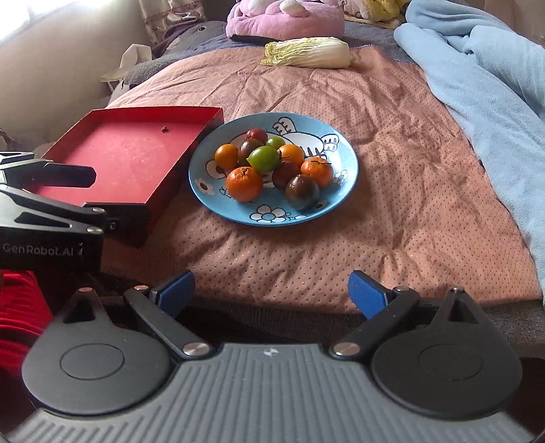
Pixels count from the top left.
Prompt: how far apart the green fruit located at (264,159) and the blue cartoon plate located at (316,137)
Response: approx. 0.111 m

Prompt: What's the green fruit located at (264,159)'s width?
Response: approx. 0.031 m

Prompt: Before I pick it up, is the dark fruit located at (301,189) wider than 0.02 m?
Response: yes

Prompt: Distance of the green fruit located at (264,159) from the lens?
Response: approx. 0.271 m

